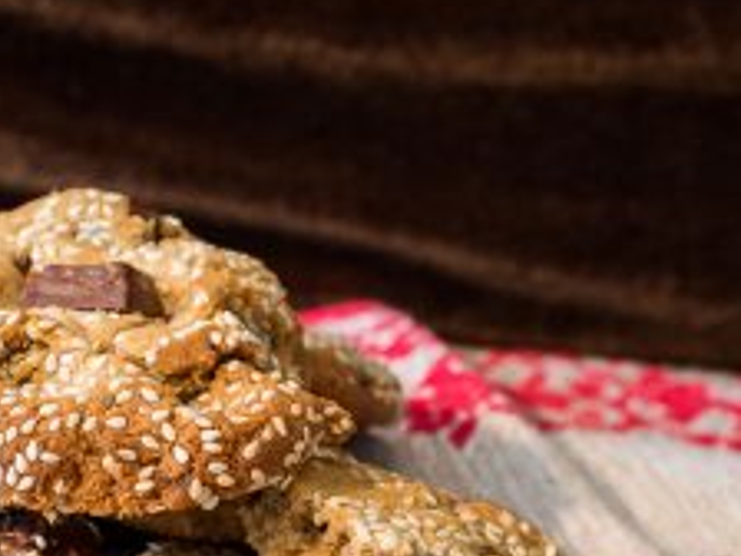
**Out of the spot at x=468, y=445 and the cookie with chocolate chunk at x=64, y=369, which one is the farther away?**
The spot at x=468, y=445

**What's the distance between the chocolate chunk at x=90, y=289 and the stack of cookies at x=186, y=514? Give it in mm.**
39 millimeters

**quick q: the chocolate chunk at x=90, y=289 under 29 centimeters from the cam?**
No

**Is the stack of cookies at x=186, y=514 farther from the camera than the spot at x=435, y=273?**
No

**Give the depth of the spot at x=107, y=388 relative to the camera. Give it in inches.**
18.9 inches

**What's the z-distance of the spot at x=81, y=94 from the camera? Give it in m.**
0.695 meters

